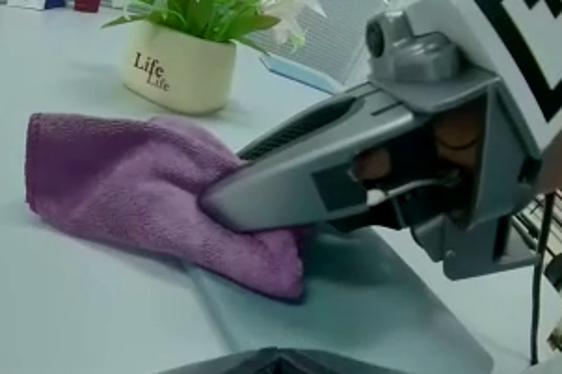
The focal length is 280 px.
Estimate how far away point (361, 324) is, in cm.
14.7
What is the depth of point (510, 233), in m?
0.138
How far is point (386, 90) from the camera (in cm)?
11.8
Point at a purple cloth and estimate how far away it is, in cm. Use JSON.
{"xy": [125, 183], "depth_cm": 12.7}
